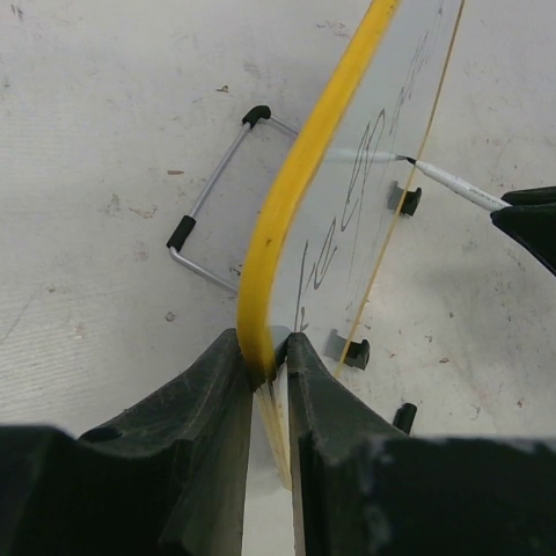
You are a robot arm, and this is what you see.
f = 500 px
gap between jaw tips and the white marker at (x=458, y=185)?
24.0 centimeters
